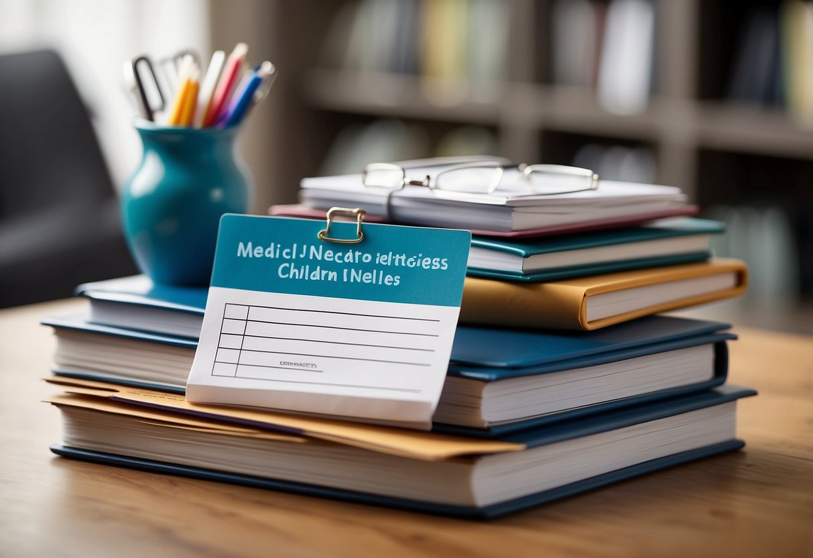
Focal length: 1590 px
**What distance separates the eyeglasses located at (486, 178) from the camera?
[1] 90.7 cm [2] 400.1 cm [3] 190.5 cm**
1

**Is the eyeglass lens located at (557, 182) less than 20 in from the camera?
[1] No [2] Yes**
1

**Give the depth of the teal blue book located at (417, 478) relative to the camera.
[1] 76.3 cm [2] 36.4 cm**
1

